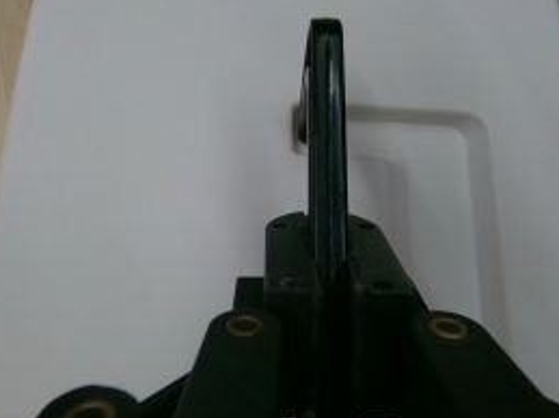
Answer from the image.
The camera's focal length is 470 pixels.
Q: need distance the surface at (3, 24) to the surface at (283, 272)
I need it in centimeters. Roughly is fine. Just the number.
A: 28
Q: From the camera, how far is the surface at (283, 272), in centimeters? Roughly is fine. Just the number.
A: 8
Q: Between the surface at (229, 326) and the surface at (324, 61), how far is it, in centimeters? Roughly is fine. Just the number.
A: 6
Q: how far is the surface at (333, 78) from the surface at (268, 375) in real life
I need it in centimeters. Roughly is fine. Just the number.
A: 7
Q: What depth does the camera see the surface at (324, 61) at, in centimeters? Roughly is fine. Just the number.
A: 10
